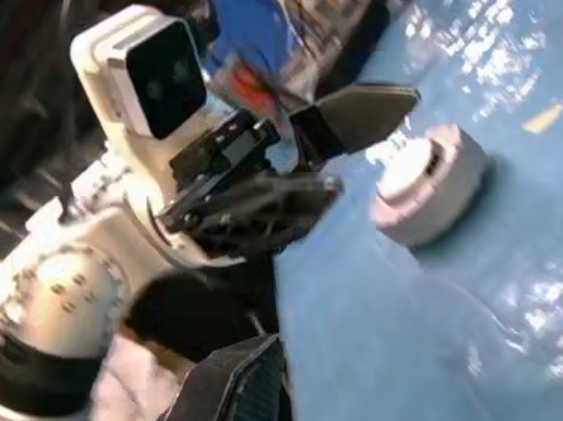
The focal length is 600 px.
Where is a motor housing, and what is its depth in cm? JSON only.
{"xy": [426, 184], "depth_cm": 39.7}
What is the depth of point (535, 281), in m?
0.305
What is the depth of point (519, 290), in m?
0.314
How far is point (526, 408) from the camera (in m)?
0.262
